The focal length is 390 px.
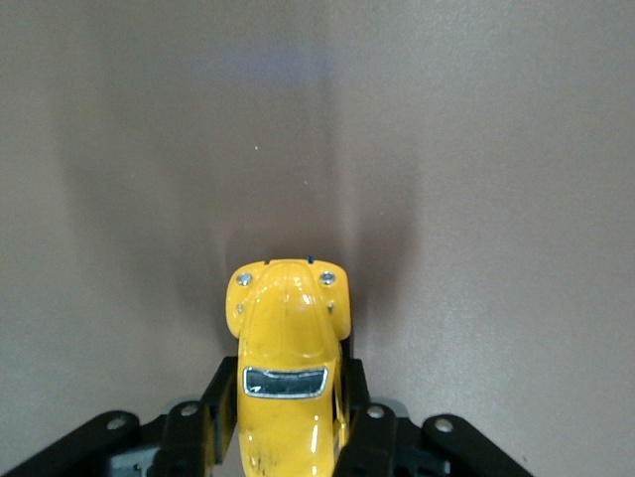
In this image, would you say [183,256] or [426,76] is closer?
[426,76]

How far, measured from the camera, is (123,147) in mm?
151

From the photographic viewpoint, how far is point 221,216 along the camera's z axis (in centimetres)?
15.3

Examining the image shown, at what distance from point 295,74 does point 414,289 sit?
0.303 feet

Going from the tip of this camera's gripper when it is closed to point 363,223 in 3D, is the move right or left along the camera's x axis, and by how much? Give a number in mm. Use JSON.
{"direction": "right", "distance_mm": 28}

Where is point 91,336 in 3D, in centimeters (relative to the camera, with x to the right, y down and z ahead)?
(-10.2, 4.3, 17.0)

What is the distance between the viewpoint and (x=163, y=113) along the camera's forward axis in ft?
0.481

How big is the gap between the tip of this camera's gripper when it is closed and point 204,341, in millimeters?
42

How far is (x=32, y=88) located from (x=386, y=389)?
185mm

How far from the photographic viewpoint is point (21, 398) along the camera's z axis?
0.179 meters

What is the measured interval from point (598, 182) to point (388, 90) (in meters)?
0.082

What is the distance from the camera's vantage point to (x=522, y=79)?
0.131m

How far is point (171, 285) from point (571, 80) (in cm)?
16.8

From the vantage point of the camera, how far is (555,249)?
0.467ft

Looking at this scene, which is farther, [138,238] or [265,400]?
[138,238]

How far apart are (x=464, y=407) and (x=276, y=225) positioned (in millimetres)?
109

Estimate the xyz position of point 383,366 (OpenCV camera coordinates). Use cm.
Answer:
(2.6, 5.2, 15.9)

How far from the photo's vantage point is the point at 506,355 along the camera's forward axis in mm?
153

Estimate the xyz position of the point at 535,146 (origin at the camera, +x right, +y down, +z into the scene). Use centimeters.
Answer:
(7.7, -3.3, 13.5)

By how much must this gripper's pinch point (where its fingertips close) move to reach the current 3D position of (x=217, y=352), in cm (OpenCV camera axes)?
(-3.3, -1.1, 0.1)

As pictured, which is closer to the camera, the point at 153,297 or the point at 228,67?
the point at 228,67

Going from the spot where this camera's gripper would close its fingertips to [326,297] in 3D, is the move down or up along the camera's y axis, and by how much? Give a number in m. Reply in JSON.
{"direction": "up", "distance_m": 0.039}

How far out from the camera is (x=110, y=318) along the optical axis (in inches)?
6.61

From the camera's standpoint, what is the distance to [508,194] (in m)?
0.140

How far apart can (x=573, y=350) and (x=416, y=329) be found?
2.45 inches
